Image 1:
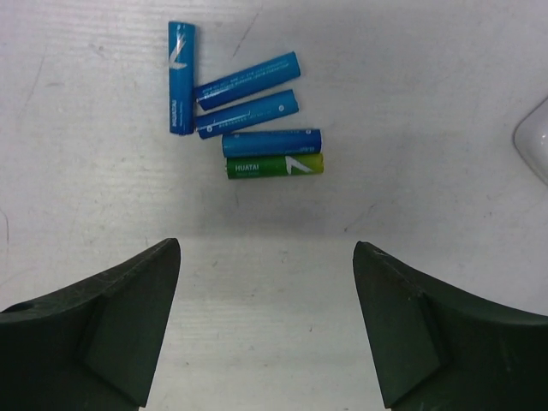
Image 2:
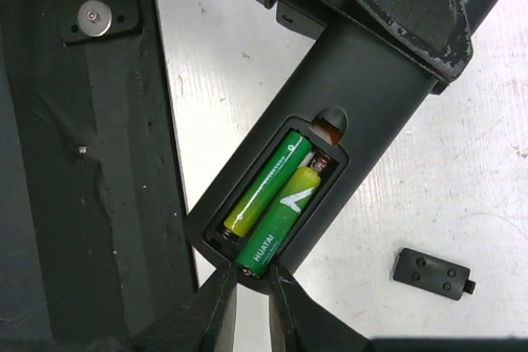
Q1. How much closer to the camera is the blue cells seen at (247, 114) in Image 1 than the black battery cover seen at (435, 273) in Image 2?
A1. 18.3 cm

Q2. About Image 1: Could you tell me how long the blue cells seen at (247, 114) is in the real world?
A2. 4.3 cm

